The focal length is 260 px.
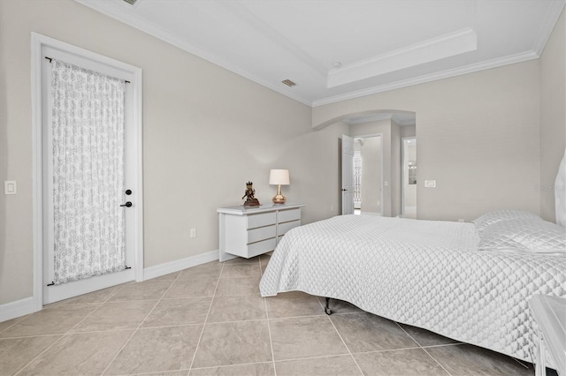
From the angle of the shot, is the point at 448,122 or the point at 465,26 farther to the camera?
the point at 448,122

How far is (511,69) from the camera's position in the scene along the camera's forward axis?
3.43 meters

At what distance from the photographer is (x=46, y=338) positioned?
174 centimetres

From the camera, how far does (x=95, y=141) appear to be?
2465 mm

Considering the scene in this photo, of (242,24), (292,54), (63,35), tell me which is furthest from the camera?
(292,54)

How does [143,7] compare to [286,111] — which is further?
[286,111]

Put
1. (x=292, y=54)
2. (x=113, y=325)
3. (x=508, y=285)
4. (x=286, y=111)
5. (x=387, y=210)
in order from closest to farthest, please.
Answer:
(x=508, y=285) → (x=113, y=325) → (x=292, y=54) → (x=286, y=111) → (x=387, y=210)

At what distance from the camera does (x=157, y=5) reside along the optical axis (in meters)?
2.56

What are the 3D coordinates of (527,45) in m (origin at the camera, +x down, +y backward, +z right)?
(-1.75, -3.15, 2.99)

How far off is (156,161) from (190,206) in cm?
69

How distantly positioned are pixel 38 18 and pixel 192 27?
1329 mm

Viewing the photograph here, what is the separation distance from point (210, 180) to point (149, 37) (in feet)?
5.76

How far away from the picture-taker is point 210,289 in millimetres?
2561

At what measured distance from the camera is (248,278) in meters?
2.87

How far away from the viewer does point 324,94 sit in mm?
4887

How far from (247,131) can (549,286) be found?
141 inches

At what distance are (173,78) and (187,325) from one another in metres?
2.67

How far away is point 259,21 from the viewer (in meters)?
2.87

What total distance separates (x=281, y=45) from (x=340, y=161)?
3.83 meters

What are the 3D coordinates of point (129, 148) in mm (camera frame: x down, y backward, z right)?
(-419, -2734, -1632)

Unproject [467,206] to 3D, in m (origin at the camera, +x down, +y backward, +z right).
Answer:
(0.28, -3.73, 2.67)

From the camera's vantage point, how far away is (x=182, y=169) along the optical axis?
3150 millimetres

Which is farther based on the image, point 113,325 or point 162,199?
point 162,199
